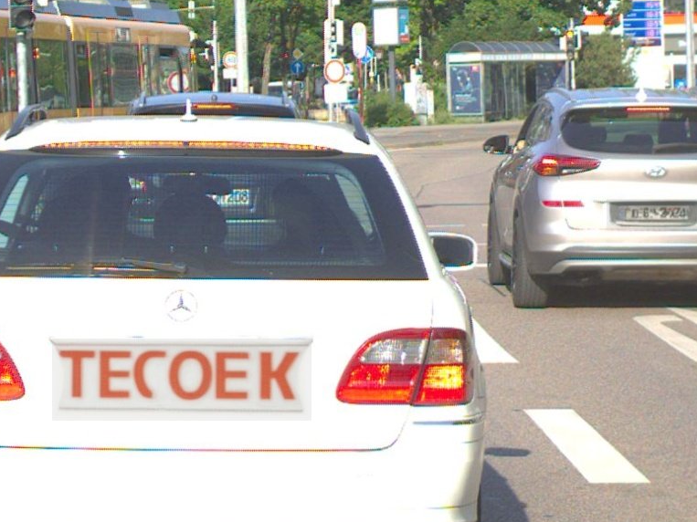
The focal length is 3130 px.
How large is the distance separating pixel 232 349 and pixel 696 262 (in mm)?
13931

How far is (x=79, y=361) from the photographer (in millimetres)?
8333

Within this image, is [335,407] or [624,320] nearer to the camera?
[335,407]

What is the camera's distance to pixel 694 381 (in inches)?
687

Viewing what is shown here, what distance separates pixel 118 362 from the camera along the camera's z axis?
9117 millimetres

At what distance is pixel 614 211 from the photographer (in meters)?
22.4

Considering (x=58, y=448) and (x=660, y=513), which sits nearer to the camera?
(x=58, y=448)

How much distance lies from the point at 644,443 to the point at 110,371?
6356 mm

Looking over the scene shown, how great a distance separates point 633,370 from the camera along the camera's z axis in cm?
1832

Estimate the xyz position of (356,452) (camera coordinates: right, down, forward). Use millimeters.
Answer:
(23, 508, 8396)

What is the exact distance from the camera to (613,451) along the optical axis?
14.0m

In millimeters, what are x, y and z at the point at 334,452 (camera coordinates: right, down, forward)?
(-37, 506, 8375)

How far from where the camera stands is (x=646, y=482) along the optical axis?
1280 centimetres

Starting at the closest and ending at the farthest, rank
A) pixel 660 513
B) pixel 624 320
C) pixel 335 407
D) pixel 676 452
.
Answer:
pixel 335 407, pixel 660 513, pixel 676 452, pixel 624 320

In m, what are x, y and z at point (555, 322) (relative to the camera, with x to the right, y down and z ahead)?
(1.45, 0.43, 22.02)

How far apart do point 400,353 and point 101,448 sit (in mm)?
839

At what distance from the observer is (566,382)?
1748 cm

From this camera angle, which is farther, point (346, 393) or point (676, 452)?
point (676, 452)

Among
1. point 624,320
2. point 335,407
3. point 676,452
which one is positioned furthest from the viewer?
point 624,320

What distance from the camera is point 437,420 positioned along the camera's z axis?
8189 millimetres

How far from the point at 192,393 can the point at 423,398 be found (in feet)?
2.05

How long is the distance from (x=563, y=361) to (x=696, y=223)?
3733 millimetres

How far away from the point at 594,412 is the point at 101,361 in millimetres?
7742
